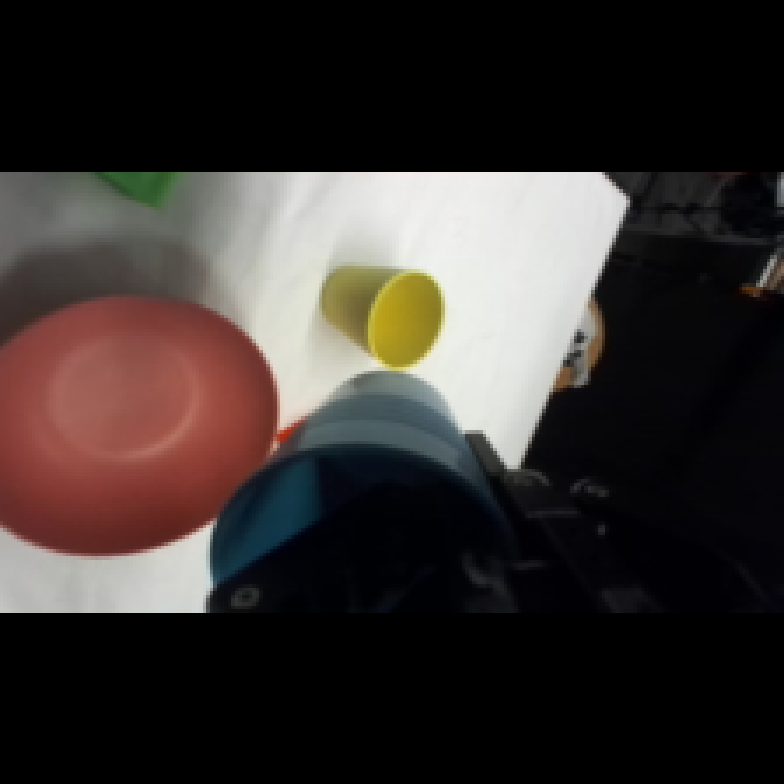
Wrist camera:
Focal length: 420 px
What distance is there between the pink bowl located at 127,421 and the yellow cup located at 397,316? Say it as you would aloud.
Twenty-three centimetres
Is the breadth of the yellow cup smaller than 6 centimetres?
No
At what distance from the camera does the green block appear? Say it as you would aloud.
Twenty-two centimetres
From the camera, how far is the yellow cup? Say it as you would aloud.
Thirty-nine centimetres
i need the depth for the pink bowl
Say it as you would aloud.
Thirty centimetres
